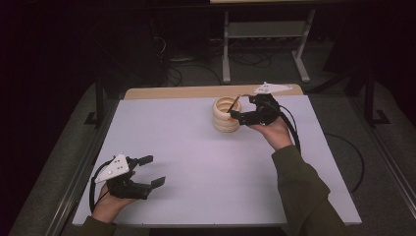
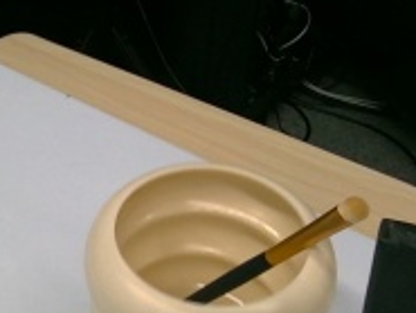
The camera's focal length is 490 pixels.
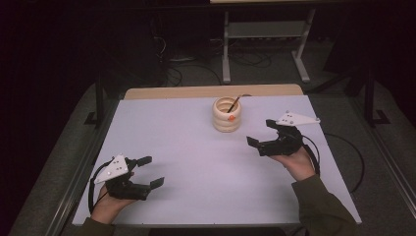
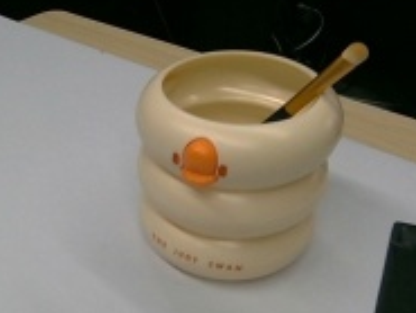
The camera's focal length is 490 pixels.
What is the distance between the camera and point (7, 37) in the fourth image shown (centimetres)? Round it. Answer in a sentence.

Looking through the camera, point (7, 37) in the fourth image shown is about 55 cm away.

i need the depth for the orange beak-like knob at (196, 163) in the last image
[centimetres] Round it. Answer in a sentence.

Seen from the camera, the orange beak-like knob at (196, 163) in the last image lies at a depth of 22 cm.

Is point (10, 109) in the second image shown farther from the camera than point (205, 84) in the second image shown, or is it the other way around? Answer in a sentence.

In terms of distance to the camera, between point (10, 109) in the second image shown and point (205, 84) in the second image shown the larger belongs to point (205, 84) in the second image shown.

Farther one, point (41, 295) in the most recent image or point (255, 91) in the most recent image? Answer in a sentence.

Out of point (41, 295) in the most recent image and point (255, 91) in the most recent image, the one further from the camera is point (255, 91) in the most recent image.

